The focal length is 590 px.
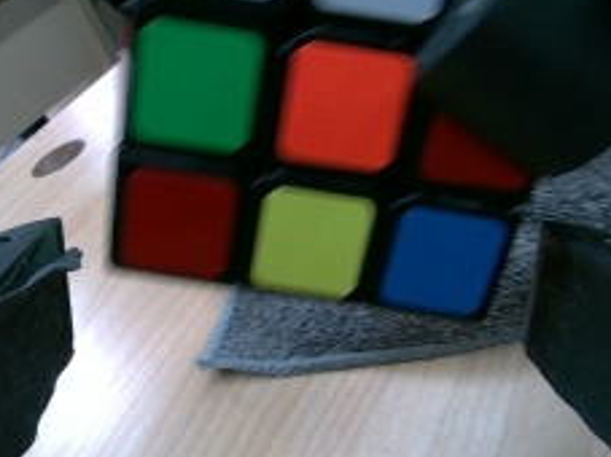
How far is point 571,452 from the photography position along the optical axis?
157 millimetres

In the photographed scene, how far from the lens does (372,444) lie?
6.94 inches

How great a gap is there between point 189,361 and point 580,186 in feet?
0.491

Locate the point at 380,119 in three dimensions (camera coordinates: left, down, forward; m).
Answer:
(-0.010, -0.015, 0.084)

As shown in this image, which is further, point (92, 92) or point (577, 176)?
point (92, 92)

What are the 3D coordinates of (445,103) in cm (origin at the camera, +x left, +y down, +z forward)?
(-1.7, -1.6, 7.6)

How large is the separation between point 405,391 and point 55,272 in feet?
0.424

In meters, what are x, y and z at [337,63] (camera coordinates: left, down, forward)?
(-0.004, -0.023, 0.081)

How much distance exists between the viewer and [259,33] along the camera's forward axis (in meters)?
0.080

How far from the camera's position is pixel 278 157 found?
85 millimetres

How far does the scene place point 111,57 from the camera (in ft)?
6.011

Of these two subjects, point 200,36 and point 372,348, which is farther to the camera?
point 372,348

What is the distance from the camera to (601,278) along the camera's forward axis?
86 millimetres

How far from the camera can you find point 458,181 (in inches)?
3.44

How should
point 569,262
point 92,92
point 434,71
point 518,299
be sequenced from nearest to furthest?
point 434,71 < point 569,262 < point 518,299 < point 92,92

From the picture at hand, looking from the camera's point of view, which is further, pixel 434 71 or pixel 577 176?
pixel 577 176

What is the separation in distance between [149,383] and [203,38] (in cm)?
17.7

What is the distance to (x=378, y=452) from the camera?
174 mm

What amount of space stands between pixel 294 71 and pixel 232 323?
163 millimetres

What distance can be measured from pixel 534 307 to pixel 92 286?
9.51 inches

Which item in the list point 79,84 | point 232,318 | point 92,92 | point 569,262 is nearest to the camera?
point 569,262

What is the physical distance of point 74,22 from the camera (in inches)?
68.79

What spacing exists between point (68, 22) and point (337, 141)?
1906mm
